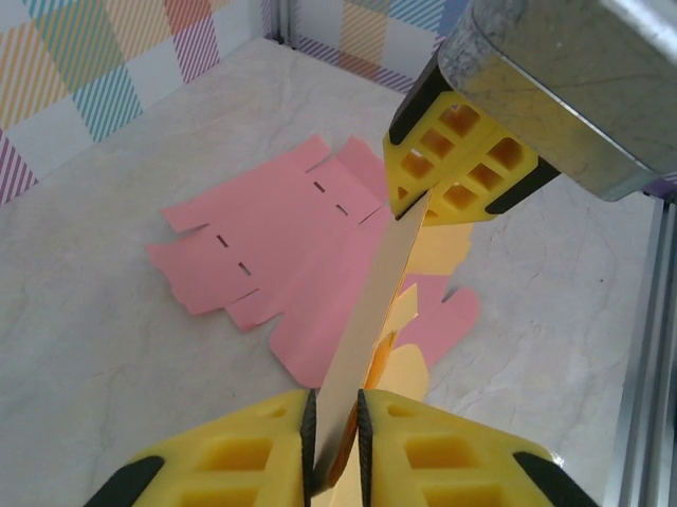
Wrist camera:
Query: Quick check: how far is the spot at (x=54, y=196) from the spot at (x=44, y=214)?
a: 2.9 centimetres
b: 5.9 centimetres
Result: a
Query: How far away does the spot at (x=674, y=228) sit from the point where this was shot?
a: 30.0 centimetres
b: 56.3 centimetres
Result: b
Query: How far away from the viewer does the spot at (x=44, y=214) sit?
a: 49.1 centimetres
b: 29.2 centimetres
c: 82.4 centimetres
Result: a
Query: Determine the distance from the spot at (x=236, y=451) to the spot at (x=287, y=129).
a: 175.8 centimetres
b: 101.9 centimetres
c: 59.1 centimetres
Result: c
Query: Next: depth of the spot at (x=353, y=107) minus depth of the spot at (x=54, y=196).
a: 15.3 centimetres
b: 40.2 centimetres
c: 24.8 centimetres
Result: a
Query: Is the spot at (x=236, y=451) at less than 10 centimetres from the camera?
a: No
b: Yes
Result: b
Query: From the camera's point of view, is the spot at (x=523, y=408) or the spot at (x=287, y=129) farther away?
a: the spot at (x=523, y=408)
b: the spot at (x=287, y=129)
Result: b
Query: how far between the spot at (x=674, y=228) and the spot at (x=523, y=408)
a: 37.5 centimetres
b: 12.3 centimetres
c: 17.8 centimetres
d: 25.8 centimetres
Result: a
